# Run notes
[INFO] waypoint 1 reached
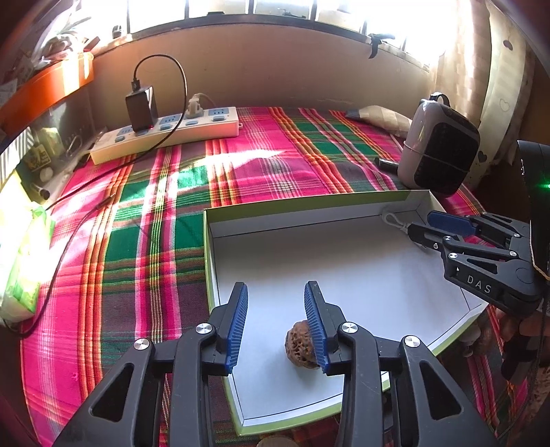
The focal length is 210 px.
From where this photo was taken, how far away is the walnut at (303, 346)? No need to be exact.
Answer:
about 11cm
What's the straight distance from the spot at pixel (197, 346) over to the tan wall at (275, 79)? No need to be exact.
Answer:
about 51cm
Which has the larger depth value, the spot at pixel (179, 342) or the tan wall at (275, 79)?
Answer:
the tan wall at (275, 79)
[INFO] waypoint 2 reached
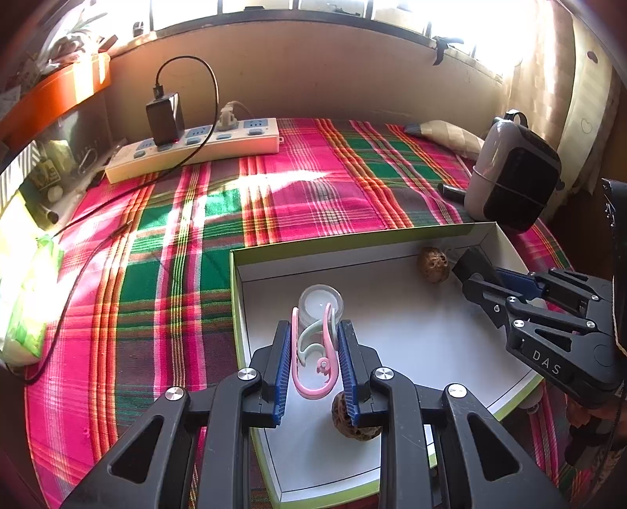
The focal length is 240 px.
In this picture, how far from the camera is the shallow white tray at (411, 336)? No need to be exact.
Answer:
about 15cm
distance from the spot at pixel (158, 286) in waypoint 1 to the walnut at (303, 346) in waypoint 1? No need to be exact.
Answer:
about 11cm
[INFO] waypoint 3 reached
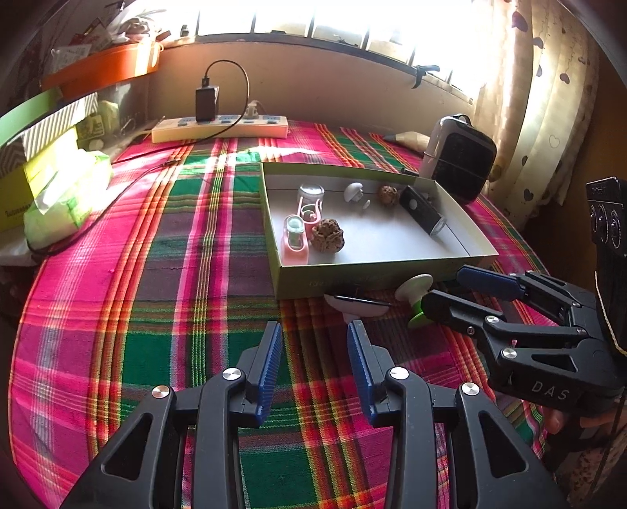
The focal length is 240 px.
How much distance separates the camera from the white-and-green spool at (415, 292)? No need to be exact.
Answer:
about 17cm
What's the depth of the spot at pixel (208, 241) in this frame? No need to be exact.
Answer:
about 19cm
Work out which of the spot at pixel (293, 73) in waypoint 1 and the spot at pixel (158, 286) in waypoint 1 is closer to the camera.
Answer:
the spot at pixel (158, 286) in waypoint 1
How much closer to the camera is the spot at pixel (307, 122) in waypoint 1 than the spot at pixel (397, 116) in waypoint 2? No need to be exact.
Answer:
9cm
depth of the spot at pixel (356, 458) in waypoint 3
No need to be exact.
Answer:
about 11cm
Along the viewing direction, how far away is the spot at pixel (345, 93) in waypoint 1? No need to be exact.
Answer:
about 44cm
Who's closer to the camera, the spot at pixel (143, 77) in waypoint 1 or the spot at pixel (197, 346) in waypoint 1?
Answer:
the spot at pixel (197, 346) in waypoint 1
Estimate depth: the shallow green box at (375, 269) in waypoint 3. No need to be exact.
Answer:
about 17cm
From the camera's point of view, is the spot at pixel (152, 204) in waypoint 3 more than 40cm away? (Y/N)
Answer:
N
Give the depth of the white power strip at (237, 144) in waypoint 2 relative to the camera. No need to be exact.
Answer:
about 26cm
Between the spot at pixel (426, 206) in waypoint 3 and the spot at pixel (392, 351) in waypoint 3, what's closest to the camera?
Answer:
the spot at pixel (392, 351) in waypoint 3
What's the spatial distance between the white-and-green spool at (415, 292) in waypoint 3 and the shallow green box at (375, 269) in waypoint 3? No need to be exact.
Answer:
about 4cm
